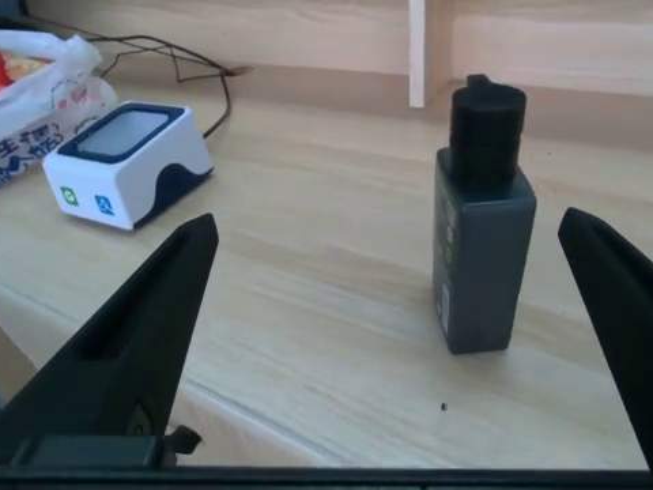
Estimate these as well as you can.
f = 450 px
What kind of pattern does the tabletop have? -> It has a light wood-grain pattern.
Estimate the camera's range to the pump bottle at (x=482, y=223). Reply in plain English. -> It's 0.194 metres away.
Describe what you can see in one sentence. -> A dark bottle with a black top stands between two black gripper fingers on a wooden surface, with a white and dark blue device, a plastic bag and a cable further back.
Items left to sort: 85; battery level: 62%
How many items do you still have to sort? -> 85 items
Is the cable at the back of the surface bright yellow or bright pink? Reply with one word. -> Black
